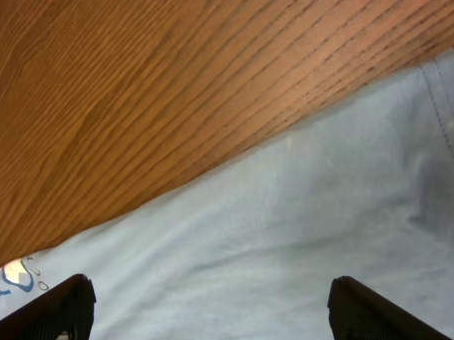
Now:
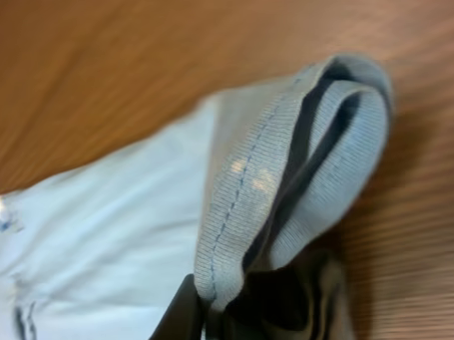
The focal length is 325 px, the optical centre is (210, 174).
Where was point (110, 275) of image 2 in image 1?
[151, 320]
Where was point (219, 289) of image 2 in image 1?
moved
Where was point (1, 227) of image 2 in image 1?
[26, 289]
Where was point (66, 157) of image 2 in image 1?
[91, 213]
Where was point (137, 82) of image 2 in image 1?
[160, 137]
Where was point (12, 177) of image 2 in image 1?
[32, 239]
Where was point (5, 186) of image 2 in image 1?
[24, 248]
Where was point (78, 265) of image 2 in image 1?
[115, 315]
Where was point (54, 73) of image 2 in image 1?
[71, 136]
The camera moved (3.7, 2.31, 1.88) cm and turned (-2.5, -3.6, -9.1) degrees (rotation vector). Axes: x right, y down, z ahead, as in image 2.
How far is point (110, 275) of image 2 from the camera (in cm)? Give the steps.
Same point in image 1: (151, 320)
Lens distortion: small
Without the rotation = (151, 320) rotated by (2.5, 3.6, 9.1) degrees = (152, 293)
Disparity in x = 152 - 110 = 42 px
Pixels from centre = 152 - 210 = -58 px
Depth = (focal length × move right - pixels from centre × move ahead) / disparity = (325 × 3.7 - (-58) × 1.88) / 42 = (1202.5 - (-109.04)) / 42 = 1311.54 / 42 = 31.2 cm
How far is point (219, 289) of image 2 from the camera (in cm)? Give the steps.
Same point in image 1: it moved, so can't triangulate
Depth by eye ≈ 7.9 cm
